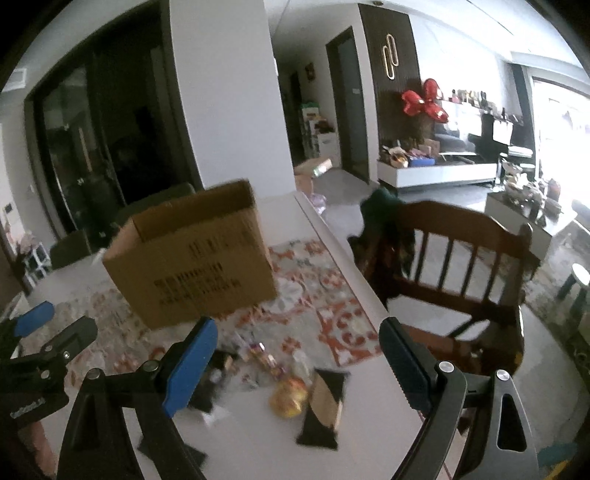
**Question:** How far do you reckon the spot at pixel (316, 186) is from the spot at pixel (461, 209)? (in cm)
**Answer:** 271.2

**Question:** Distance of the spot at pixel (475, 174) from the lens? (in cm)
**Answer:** 215.3

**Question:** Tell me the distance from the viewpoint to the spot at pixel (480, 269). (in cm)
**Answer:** 124.1

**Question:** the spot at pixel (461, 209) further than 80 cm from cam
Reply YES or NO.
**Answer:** NO

